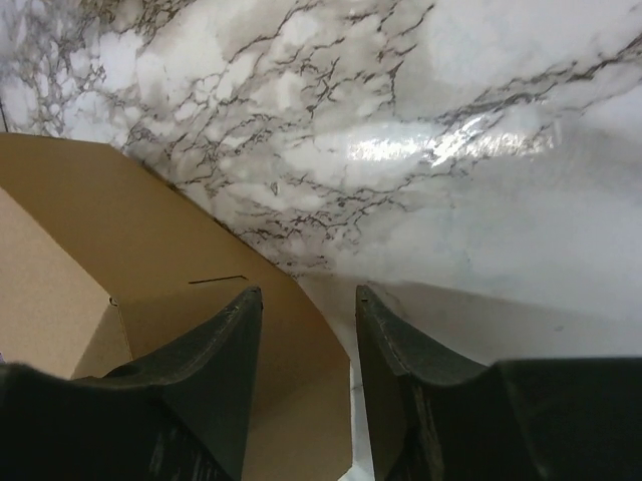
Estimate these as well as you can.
Prompt: Where along the depth axis is the spot at pixel (229, 263), counting from the camera? Answer in mm.
Response: 186 mm

Prompt: Check: the spot at pixel (548, 236) nearer than 200 mm to camera? Yes or no?
Response: Yes

Prompt: Can you tell me whether the spot at pixel (544, 334) or the spot at pixel (233, 156) is closer to the camera?
Response: The spot at pixel (544, 334)

Prompt: Estimate the camera's range to the spot at pixel (373, 111). Answer in mm.
Response: 155 mm

Prompt: Q: distance between the spot at pixel (548, 236) and the spot at pixel (229, 263)? Answer in mm.
Response: 132 mm

Prompt: Tell me how much more distant the spot at pixel (118, 109) is than the spot at pixel (366, 383). Answer in mm.
Response: 168 mm

Prompt: Estimate how far the spot at pixel (366, 383) lies from the spot at pixel (233, 156) in the physical scene. Answer in mm.
Response: 143 mm

